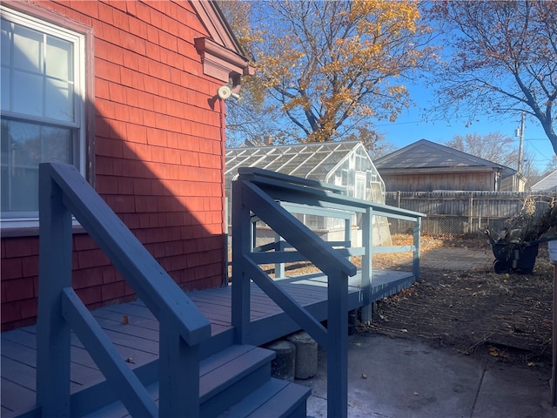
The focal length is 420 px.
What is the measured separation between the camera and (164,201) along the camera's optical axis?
13.9 ft

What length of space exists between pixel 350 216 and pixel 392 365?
2375 millimetres

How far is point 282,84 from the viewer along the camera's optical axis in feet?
65.9

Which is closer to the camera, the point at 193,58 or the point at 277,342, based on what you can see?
the point at 277,342

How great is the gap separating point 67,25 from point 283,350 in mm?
3073

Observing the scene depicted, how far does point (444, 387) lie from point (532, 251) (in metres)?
6.47

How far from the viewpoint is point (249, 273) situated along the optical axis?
280cm

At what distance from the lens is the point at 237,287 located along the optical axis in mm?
2840

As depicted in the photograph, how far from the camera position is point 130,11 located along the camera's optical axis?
392 cm

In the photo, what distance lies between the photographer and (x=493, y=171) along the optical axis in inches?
698

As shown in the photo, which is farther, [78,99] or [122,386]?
[78,99]

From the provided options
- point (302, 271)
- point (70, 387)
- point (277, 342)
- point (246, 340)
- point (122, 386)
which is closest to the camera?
point (122, 386)

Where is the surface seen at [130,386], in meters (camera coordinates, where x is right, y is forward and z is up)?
(-0.49, 1.39, -0.59)

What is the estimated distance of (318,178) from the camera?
11.9 m

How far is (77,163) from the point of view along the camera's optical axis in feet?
11.3

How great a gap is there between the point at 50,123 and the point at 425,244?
13467 millimetres

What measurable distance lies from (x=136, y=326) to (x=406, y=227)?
15085 mm

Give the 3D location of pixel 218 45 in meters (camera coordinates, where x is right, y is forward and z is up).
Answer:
(-0.70, 4.91, 1.91)

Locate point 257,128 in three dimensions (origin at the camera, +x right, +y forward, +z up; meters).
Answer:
(-1.13, 22.20, 4.27)

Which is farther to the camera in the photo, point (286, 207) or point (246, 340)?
point (286, 207)

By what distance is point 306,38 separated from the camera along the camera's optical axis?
19.9 metres

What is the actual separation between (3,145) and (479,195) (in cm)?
1590

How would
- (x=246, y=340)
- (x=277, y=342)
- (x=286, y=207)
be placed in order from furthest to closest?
(x=286, y=207)
(x=277, y=342)
(x=246, y=340)
